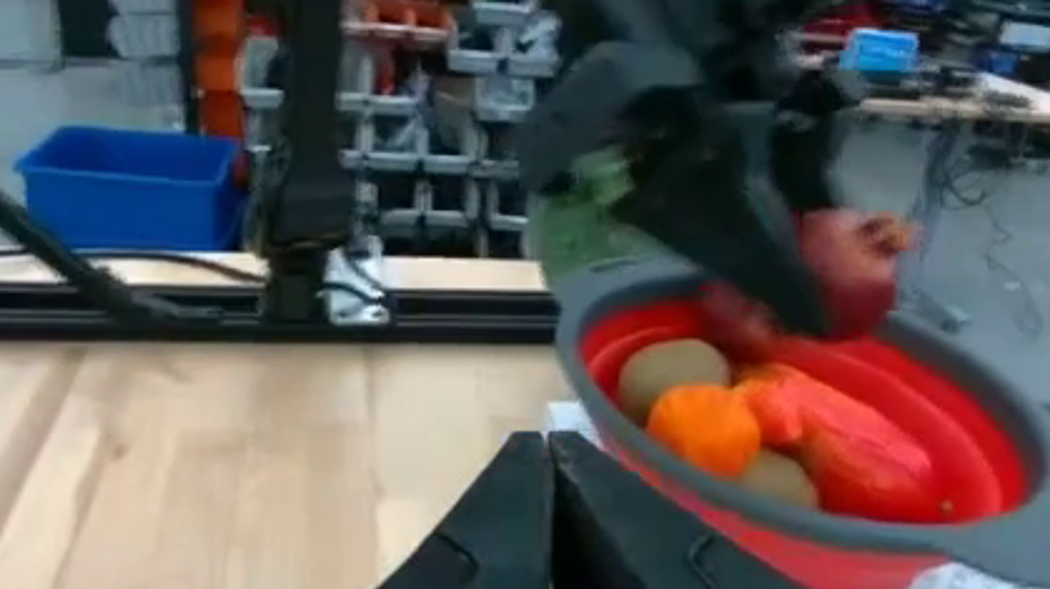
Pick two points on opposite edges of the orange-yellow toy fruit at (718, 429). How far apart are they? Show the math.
Physical span ≈ 4.3 cm
Edges: (665, 394), (754, 454)
Span in pixels = √((754 - 665)² + (454 - 394)²) = 107 px
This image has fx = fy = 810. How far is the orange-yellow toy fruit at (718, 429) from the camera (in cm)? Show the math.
Depth = focal length · physical span / span in pixels = 810 · 4.3 / 107 = 32.6 cm
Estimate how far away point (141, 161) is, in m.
2.47
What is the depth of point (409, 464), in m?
0.60
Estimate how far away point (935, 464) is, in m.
0.35
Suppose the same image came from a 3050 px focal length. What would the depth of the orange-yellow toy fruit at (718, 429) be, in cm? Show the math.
Depth = focal length · physical span / span in pixels = 3050 · 4.3 / 107 = 122.6 cm
